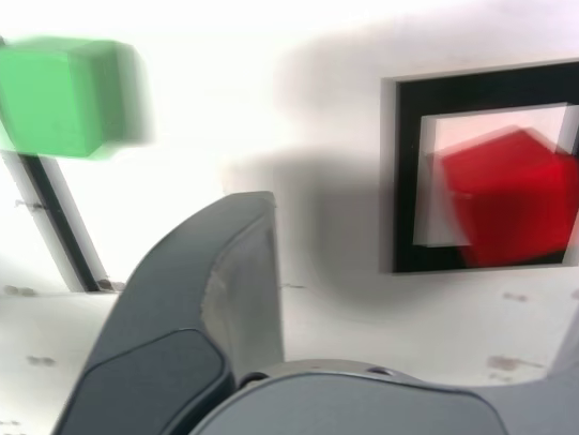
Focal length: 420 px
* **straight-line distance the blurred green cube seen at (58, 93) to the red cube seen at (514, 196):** 18.0 centimetres
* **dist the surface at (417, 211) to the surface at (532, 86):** 7.3 centimetres
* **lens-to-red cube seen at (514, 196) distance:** 16.8 centimetres
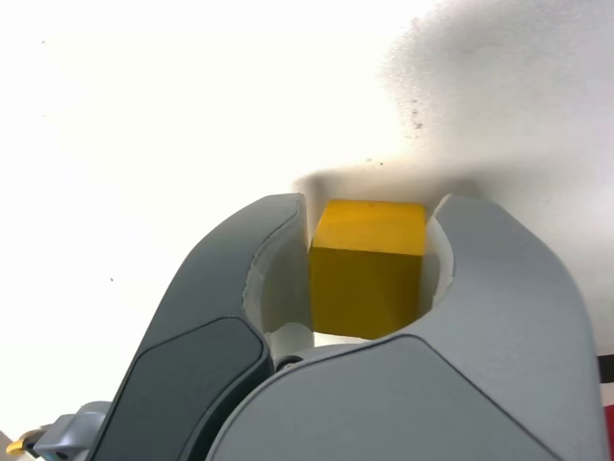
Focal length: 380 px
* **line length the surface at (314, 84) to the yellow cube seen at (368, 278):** 7.4 centimetres
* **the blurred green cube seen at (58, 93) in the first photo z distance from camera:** 15.3 centimetres
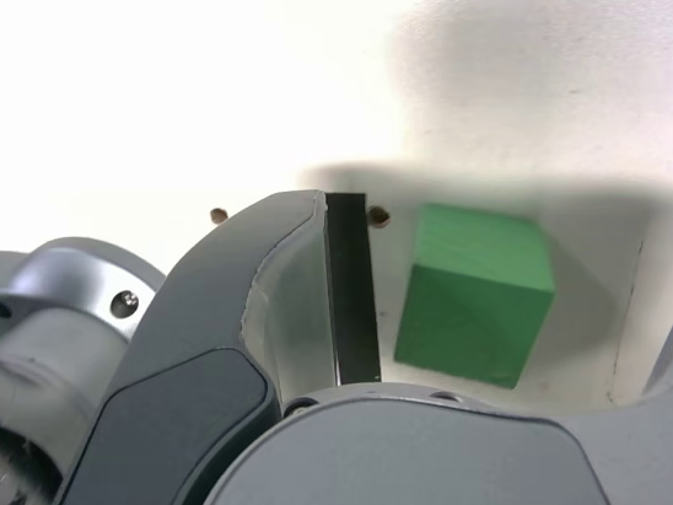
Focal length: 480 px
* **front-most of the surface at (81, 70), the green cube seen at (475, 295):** the green cube seen at (475, 295)
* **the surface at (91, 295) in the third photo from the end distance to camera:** 25.8 centimetres
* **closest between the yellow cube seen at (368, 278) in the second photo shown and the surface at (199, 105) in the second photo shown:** the yellow cube seen at (368, 278) in the second photo shown
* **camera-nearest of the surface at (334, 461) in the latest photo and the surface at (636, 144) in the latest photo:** the surface at (334, 461) in the latest photo
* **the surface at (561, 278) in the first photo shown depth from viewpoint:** 23.3 centimetres
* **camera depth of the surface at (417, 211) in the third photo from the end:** 21.7 centimetres
